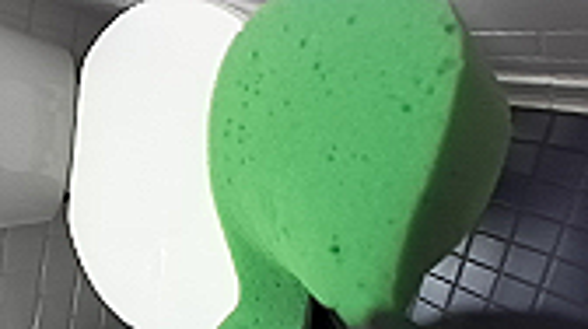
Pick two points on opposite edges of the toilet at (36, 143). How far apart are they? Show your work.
Actual size ≈ 32.7 cm
Opposite edges: (36, 40), (36, 222)
Apparent size = 222 − 40 = 182 px
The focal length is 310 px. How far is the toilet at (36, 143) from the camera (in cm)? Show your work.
Distance = focal length × actual size ÷ apparent size = 310 × 32.7 ÷ 182 = 55.7 cm
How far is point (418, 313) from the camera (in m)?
0.562
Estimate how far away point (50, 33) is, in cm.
63.5
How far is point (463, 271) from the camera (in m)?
0.536
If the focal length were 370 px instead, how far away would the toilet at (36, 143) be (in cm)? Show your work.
Distance = focal length × actual size ÷ apparent size = 370 × 32.7 ÷ 182 = 66.5 cm
